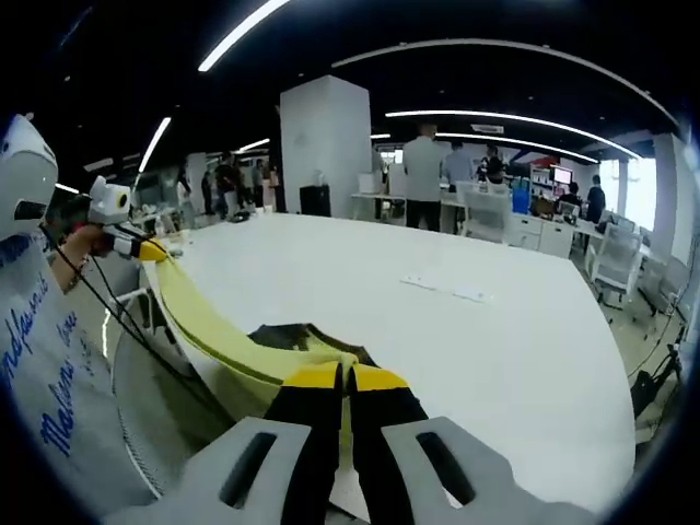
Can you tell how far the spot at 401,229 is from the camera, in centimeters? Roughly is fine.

~123 centimeters

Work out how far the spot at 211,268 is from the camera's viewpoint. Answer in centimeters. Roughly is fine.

~83 centimeters

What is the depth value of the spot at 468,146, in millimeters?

~4837 millimeters

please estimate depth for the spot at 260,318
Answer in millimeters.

~533 millimeters

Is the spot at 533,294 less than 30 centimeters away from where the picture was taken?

nope

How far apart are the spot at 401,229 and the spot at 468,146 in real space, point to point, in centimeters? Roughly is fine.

~541 centimeters

